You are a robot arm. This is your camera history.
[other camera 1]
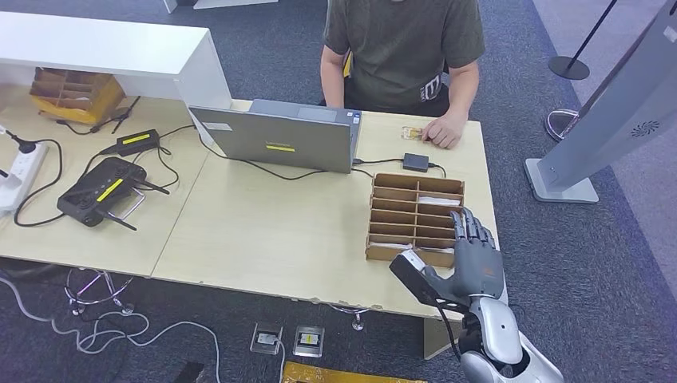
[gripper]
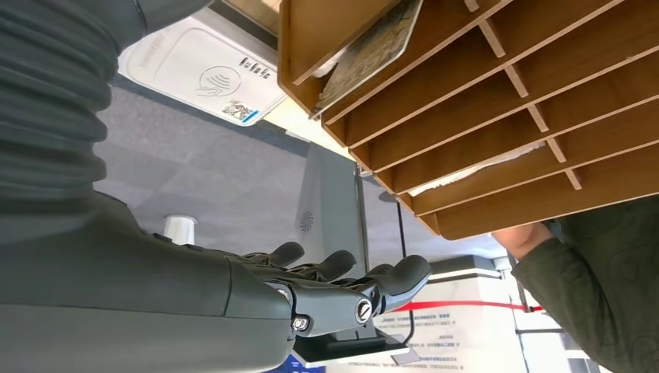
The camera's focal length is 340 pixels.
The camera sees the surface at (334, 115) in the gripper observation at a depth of 206 millimetres.
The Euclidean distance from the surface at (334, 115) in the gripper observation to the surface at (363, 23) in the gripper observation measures 55 millimetres.
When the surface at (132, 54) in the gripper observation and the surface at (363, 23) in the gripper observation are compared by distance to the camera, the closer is the surface at (363, 23) in the gripper observation.
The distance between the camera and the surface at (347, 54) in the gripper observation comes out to 181 millimetres.
